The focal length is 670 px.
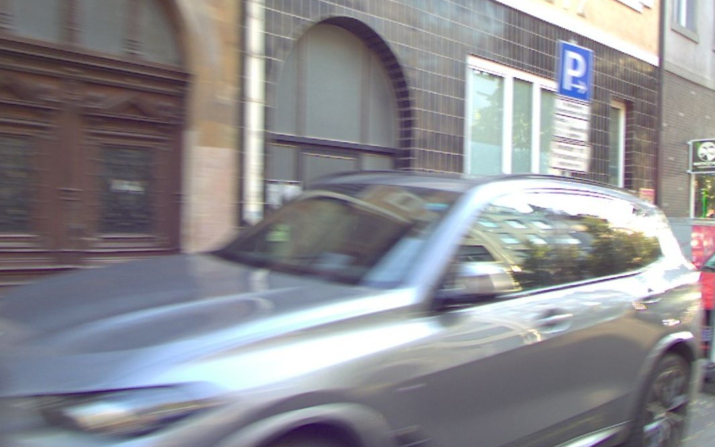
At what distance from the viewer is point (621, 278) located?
12.9ft

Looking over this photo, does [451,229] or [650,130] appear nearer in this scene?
[451,229]

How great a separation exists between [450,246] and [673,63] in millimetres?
13071

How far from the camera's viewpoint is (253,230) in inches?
156

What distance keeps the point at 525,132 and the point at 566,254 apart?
23.6ft

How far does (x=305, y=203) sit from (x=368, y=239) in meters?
0.72

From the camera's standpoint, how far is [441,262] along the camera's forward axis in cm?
297

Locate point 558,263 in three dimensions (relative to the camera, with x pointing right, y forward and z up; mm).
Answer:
(1036, 3471, -199)

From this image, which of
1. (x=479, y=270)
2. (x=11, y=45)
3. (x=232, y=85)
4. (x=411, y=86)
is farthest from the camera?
(x=411, y=86)

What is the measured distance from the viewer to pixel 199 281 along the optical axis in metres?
2.74

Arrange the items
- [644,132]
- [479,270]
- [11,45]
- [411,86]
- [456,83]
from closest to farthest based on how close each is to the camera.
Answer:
1. [479,270]
2. [11,45]
3. [411,86]
4. [456,83]
5. [644,132]

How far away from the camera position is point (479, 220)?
3.05m

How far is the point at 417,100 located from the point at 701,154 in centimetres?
896

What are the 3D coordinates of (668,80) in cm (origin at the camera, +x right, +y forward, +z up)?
(638, 1396, 283)

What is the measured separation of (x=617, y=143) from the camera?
13.3m

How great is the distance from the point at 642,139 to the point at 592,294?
11348 mm

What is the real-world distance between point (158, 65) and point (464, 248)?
175 inches

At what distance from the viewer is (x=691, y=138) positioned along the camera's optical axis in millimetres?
14760

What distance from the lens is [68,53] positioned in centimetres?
578

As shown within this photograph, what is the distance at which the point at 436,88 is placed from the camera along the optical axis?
8.97m

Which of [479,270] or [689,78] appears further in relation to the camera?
[689,78]

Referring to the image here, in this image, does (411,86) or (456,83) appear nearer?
(411,86)

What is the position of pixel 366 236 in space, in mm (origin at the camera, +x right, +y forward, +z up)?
(58, 4592, -88)
